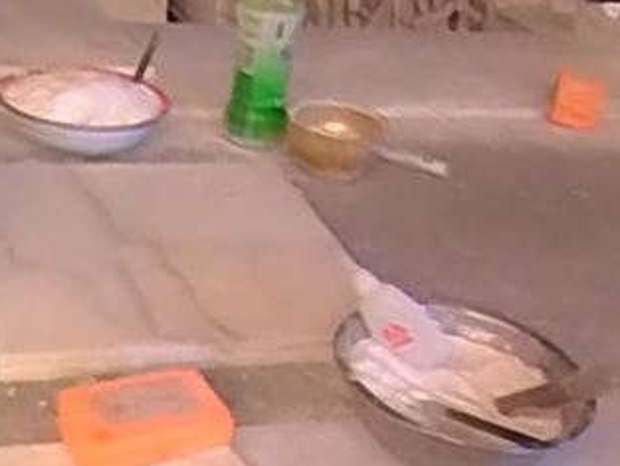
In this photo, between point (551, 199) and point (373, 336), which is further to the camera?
point (551, 199)

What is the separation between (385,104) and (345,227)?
391 millimetres

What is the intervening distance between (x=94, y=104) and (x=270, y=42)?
18.5 cm

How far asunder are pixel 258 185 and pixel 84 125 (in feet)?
0.566

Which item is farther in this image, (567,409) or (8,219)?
(8,219)

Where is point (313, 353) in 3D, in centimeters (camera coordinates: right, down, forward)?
(0.2, 8.6, 80.8)

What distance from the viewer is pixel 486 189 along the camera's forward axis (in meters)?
1.164

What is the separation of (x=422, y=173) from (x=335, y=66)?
10.29 inches

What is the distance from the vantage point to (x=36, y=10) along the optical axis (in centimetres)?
132.7

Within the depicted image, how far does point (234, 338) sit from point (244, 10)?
1.429 ft

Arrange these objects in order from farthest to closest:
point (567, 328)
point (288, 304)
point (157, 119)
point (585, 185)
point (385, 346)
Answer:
point (585, 185), point (157, 119), point (567, 328), point (288, 304), point (385, 346)

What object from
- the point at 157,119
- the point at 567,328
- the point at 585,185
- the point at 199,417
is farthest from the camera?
the point at 585,185

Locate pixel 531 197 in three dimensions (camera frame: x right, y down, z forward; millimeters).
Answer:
(222, -36, 1156)

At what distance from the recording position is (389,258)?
0.991 meters

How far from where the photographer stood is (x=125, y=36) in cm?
131.7

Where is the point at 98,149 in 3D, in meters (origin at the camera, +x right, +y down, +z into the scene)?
(-0.197, -0.078, 1.032)

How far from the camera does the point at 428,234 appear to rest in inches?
41.26

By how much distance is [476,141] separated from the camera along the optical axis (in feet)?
4.149

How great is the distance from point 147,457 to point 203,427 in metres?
0.043

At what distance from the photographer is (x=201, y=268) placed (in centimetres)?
86.8

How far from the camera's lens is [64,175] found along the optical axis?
964mm

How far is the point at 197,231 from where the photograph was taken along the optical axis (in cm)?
91.8

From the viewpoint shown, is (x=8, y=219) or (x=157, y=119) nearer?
(x=8, y=219)
